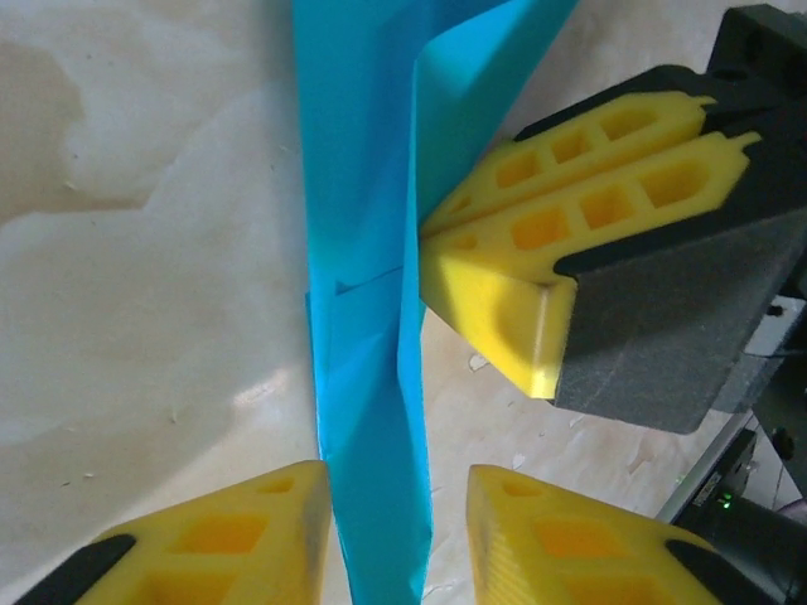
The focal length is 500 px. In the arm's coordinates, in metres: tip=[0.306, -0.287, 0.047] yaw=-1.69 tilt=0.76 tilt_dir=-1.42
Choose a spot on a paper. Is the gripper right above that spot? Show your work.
Paper: pixel (410, 82)
Where the gripper would land: (318, 433)
Offset right in the picture: about 0.022 m
Offset up in the picture: about 0.076 m
Picture right, in the arm's axes = (cos(yaw), sin(yaw)) = (cos(-1.69), sin(-1.69)) = (-0.119, -0.993)
Picture up, in the arm's axes = (-sin(yaw), cos(yaw)) = (0.993, -0.119)
Move = offset right * picture right + offset up * picture up = 0.022 * (-0.119, -0.993) + 0.076 * (0.993, -0.119) = (0.073, -0.031) m
Target = tip + move = (0.306, -0.287) + (0.073, -0.031) = (0.379, -0.318) m
Distance to move = sqrt(0.073^2 + (-0.031)^2) = 0.079 m
Lined up (within 0.02 m)? 0.079 >= 0.02, so no
